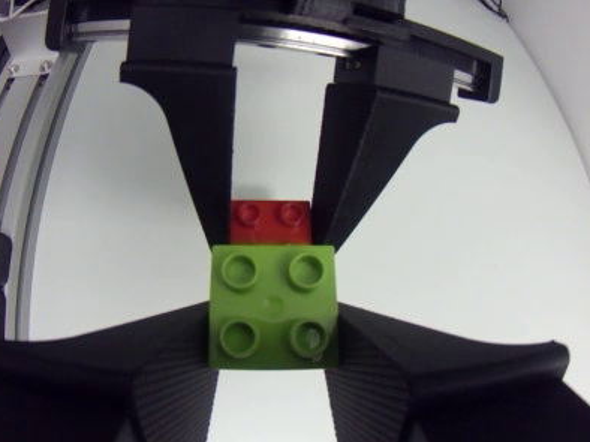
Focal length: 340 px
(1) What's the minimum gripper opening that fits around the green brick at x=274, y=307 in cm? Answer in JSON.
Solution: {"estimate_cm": 3.2}
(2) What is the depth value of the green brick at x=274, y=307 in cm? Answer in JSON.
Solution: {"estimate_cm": 8.2}
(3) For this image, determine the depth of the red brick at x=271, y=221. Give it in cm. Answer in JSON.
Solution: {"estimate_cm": 12.9}
